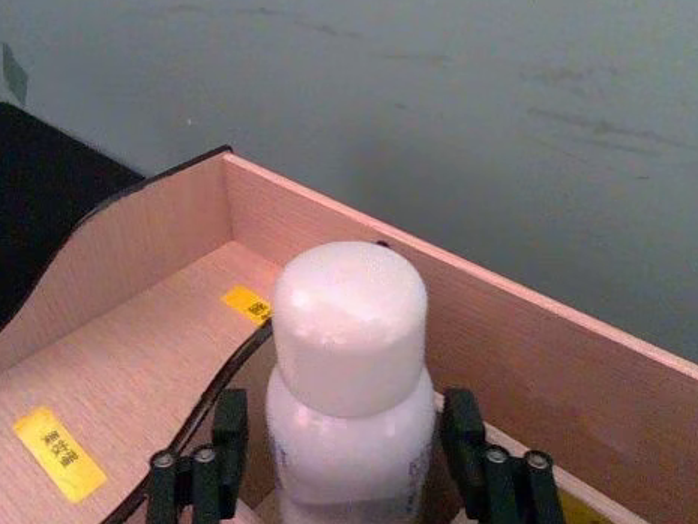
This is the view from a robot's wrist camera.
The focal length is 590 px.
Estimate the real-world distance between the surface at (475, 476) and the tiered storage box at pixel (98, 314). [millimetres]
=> 206
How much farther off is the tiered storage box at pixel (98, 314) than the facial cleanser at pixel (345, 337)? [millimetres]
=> 157
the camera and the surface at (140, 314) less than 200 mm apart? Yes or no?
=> no
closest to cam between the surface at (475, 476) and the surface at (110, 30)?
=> surface at (475, 476)
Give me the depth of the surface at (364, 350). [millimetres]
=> 125
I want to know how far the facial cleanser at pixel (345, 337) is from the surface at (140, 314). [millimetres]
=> 190
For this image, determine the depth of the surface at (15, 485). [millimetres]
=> 213
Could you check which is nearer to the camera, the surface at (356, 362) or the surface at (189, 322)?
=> surface at (356, 362)
